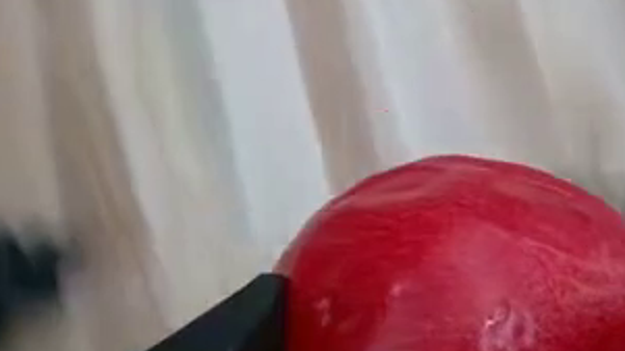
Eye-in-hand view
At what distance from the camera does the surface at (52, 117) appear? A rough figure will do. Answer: around 36 cm
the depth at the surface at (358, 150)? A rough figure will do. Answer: around 36 cm
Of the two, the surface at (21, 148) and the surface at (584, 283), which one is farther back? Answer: the surface at (21, 148)
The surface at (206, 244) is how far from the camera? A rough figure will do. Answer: around 35 cm
